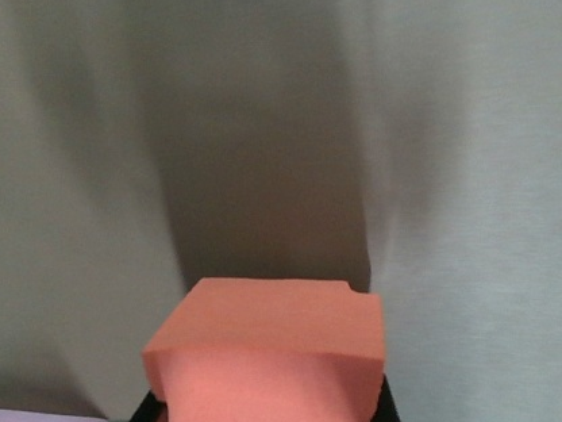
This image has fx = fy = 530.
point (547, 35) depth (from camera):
150 mm.
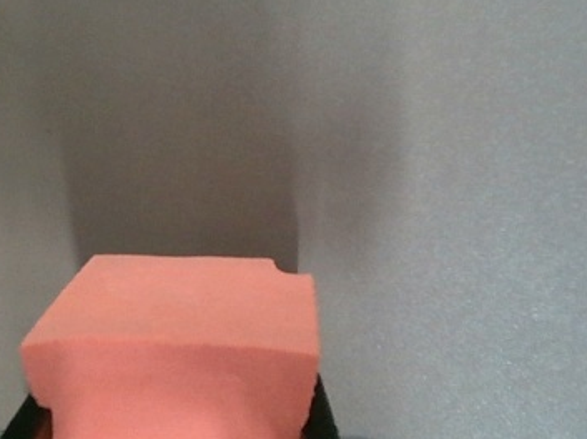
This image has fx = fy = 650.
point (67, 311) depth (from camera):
137 mm.
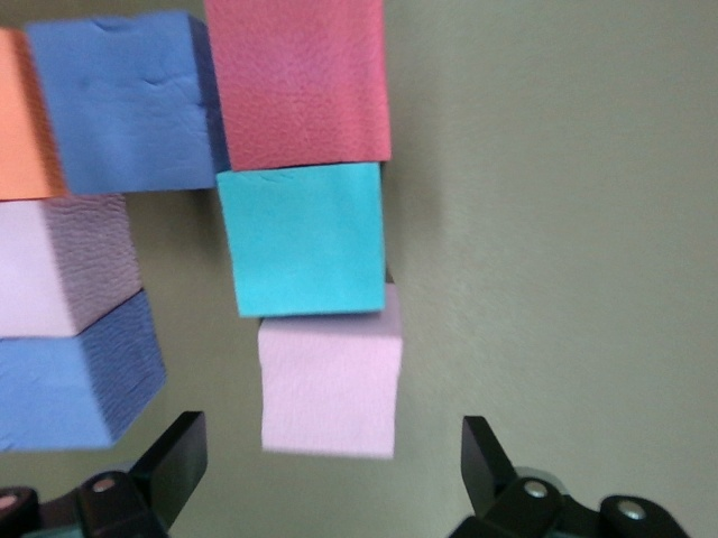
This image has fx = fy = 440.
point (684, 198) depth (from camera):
211 mm.
